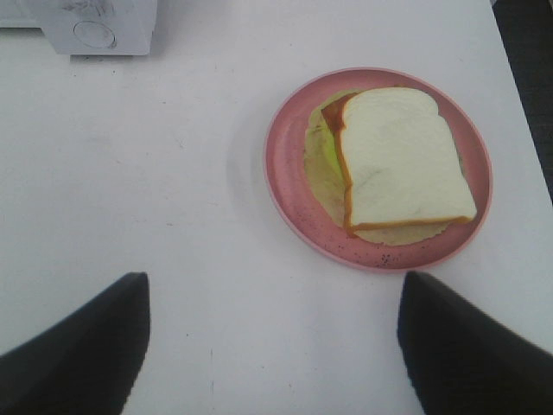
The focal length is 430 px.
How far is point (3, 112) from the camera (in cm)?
42.5
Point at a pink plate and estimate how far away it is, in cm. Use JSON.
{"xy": [300, 209], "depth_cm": 40.2}
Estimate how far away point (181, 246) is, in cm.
38.7
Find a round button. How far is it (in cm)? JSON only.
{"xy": [92, 34], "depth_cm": 40.8}
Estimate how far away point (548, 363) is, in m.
0.08
